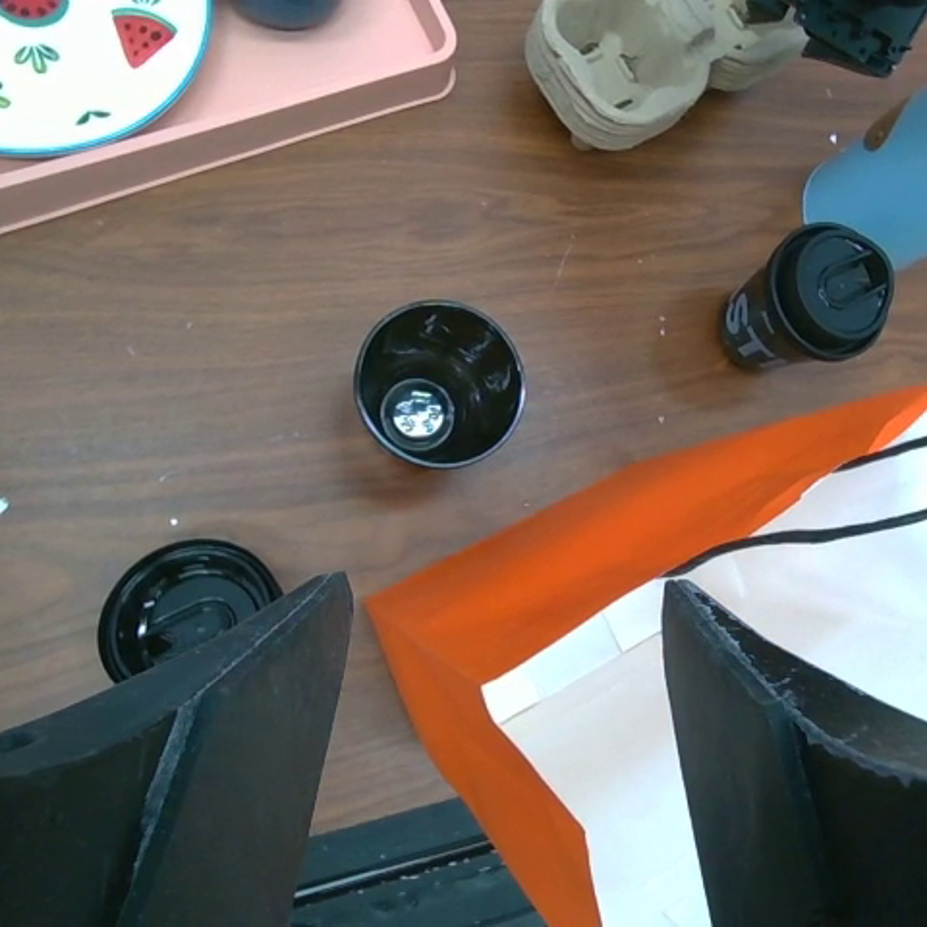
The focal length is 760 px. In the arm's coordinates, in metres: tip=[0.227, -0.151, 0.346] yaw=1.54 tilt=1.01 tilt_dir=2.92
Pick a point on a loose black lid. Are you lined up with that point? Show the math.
Loose black lid: at (186, 605)
Going straight down, the gripper lands at: (372, 584)
Offset right in the image ≈ -0.101 m
Offset up in the image ≈ -0.011 m
Image right, in the arm's axes = (cos(yaw), sin(yaw)) = (cos(1.54), sin(1.54)) = (0.031, 1.000)
Image up, in the arm's axes = (-sin(yaw), cos(yaw)) = (-1.000, 0.031)
Move = offset right * image right + offset up * image up = -0.101 * (0.031, 1.000) + (-0.011) * (-1.000, 0.031) = (0.008, -0.101) m
Goal = tip + move = (0.227, -0.151) + (0.008, -0.101) = (0.235, -0.252) m
Distance to move = sqrt(0.008^2 + (-0.101)^2) = 0.101 m
Lined up (within 0.02 m)? 0.101 >= 0.02, so no
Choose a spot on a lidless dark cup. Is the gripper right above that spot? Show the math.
Lidless dark cup: at (437, 383)
Going straight down, the gripper lands at: (372, 584)
Offset right in the image ≈ 0.035 m
Offset up in the image ≈ 0.126 m
Image right, in the arm's axes = (cos(yaw), sin(yaw)) = (cos(1.54), sin(1.54)) = (0.031, 1.000)
Image up, in the arm's axes = (-sin(yaw), cos(yaw)) = (-1.000, 0.031)
Move = offset right * image right + offset up * image up = 0.035 * (0.031, 1.000) + 0.126 * (-1.000, 0.031) = (-0.125, 0.039) m
Goal = tip + move = (0.227, -0.151) + (-0.125, 0.039) = (0.102, -0.112) m
Distance to move = sqrt((-0.125)^2 + 0.039^2) = 0.131 m
Lined up (within 0.02 m)? 0.131 >= 0.02, so no
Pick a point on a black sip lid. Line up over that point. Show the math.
Black sip lid: at (810, 294)
Going straight down, the gripper lands at: (372, 584)
Offset right in the image ≈ 0.248 m
Offset up in the image ≈ 0.175 m
Image right, in the arm's axes = (cos(yaw), sin(yaw)) = (cos(1.54), sin(1.54)) = (0.031, 1.000)
Image up, in the arm's axes = (-sin(yaw), cos(yaw)) = (-1.000, 0.031)
Move = offset right * image right + offset up * image up = 0.248 * (0.031, 1.000) + 0.175 * (-1.000, 0.031) = (-0.167, 0.253) m
Goal = tip + move = (0.227, -0.151) + (-0.167, 0.253) = (0.060, 0.102) m
Distance to move = sqrt((-0.167)^2 + 0.253^2) = 0.303 m
Lined up to begin with (within 0.02 m)? 0.303 >= 0.02, so no
